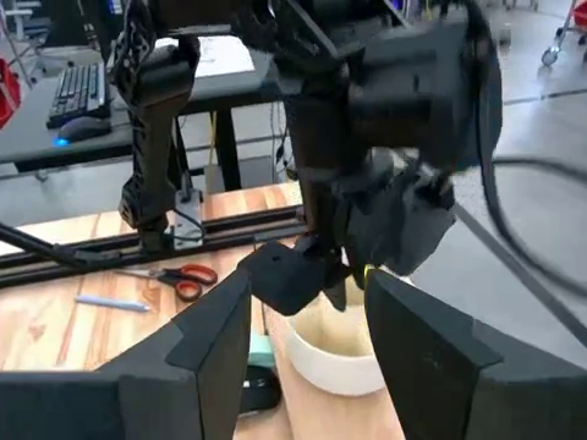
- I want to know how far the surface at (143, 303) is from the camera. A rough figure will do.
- roughly 64 centimeters
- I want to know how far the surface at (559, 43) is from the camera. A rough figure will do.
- roughly 435 centimeters
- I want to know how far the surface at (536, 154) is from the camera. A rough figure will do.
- roughly 275 centimeters
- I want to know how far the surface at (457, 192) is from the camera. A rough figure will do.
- roughly 241 centimeters
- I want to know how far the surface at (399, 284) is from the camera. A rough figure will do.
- roughly 10 centimeters
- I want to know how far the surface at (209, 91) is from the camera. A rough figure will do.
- roughly 98 centimeters
